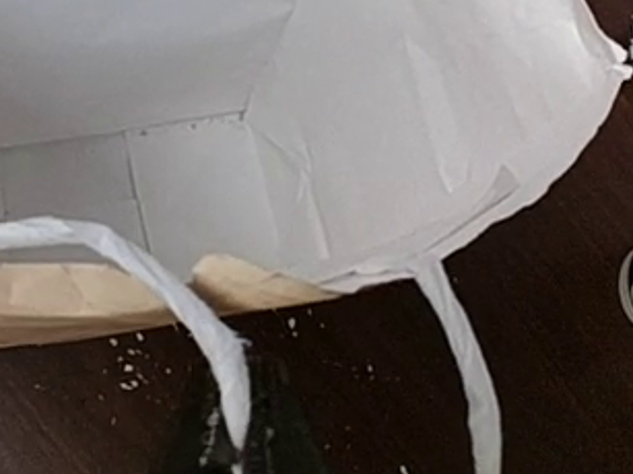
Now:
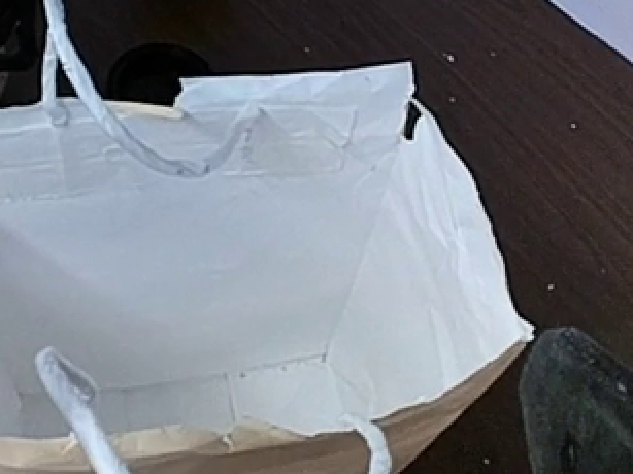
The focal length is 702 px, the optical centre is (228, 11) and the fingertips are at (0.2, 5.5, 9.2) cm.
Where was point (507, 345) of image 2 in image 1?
[575, 86]
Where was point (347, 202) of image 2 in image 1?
out of view
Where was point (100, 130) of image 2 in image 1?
out of view
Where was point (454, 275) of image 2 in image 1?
out of view
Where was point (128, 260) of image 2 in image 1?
out of view
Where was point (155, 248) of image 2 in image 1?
out of view
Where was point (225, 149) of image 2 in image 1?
out of view
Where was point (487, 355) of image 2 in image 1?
[523, 105]
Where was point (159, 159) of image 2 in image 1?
out of view
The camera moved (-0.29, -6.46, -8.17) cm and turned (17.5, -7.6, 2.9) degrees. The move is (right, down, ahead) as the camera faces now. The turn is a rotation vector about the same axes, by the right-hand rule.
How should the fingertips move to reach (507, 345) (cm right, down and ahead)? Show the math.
Same point in image 1: (575, 86)
Lens distortion: too large to triangulate
Depth by eye ≈ 19.0 cm
Right of the camera ≈ 8.7 cm
Down from the camera ≈ 10.5 cm
Offset = (right, down, depth) − fingertips = (8.7, 10.5, 19.0) − (0.2, 5.5, 9.2) = (8.5, 5.0, 9.8) cm
Between the fingers? no
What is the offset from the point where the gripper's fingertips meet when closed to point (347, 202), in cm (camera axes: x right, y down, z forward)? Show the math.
Same point in image 1: out of view, so can't triangulate
Depth by eye ≈ 31.5 cm
Right of the camera ≈ 5.5 cm
Down from the camera ≈ 8.9 cm
Offset = (right, down, depth) − fingertips = (5.5, 8.9, 31.5) − (0.2, 5.5, 9.2) = (5.3, 3.4, 22.3) cm
Between the fingers? no
